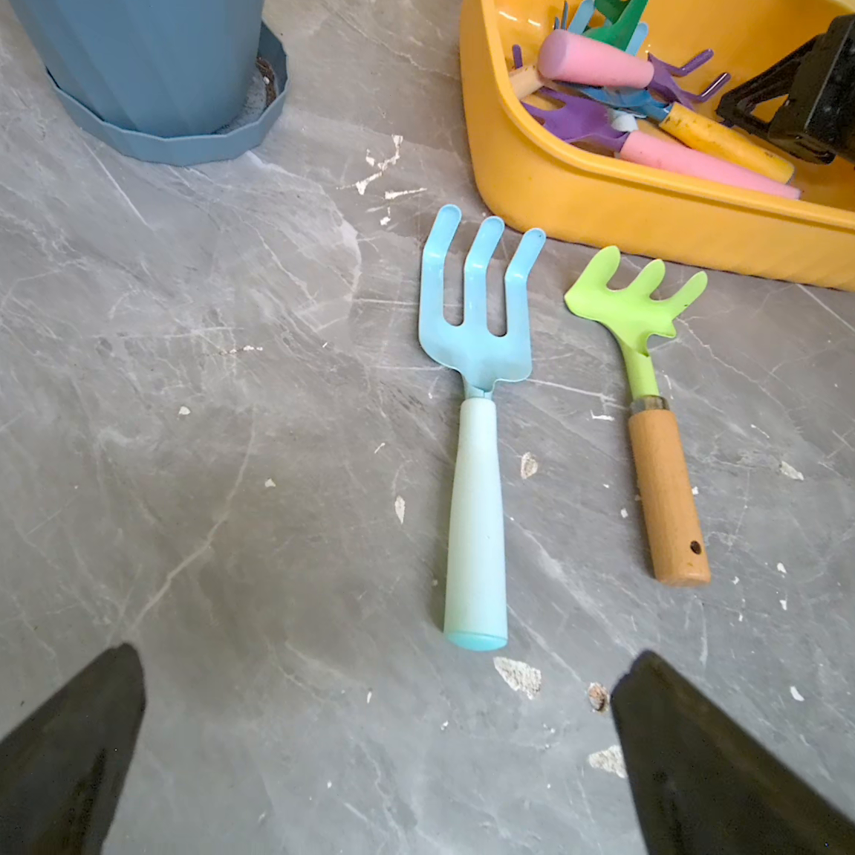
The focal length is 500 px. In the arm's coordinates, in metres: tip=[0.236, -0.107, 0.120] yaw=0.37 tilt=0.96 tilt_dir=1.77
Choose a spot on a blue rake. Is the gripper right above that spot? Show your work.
Blue rake: pixel (475, 504)
Going straight down, the gripper lands at: (303, 672)
Offset right in the image: about 0.068 m
Offset up in the image: about 0.060 m
Image right, in the arm's axes = (cos(yaw), sin(yaw)) = (cos(0.37), sin(0.37)) = (0.932, 0.362)
Image up, in the arm's axes = (-sin(yaw), cos(yaw)) = (-0.362, 0.932)
Move = offset right * image right + offset up * image up = 0.068 * (0.932, 0.362) + 0.060 * (-0.362, 0.932) = (0.042, 0.081) m
Target = tip + move = (0.236, -0.107) + (0.042, 0.081) = (0.278, -0.026) m
Distance to move = sqrt(0.042^2 + 0.081^2) = 0.091 m
Lined up (within 0.02 m)? 0.091 >= 0.02, so no
